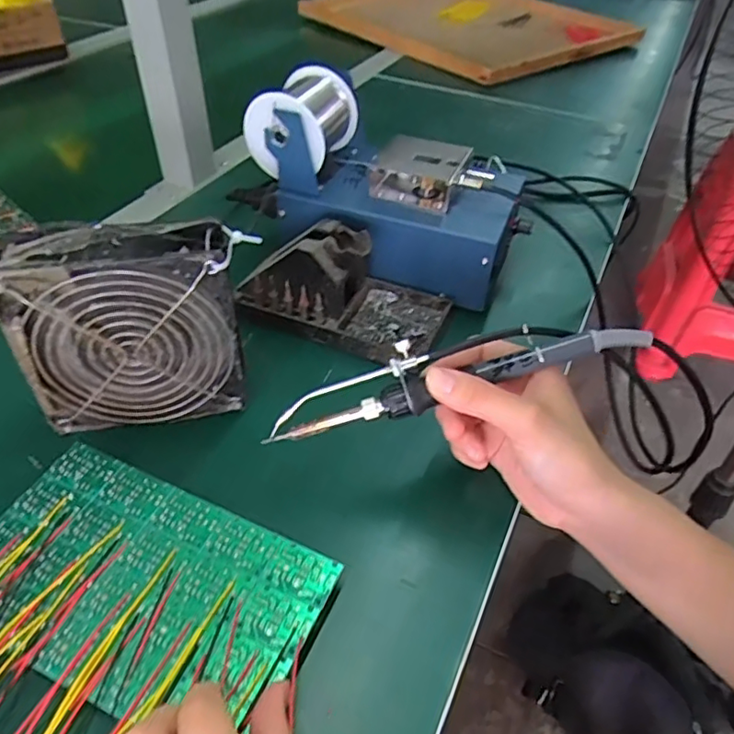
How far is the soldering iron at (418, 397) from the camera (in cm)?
32.3
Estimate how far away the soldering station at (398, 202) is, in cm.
47.5
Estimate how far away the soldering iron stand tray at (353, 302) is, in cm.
44.0
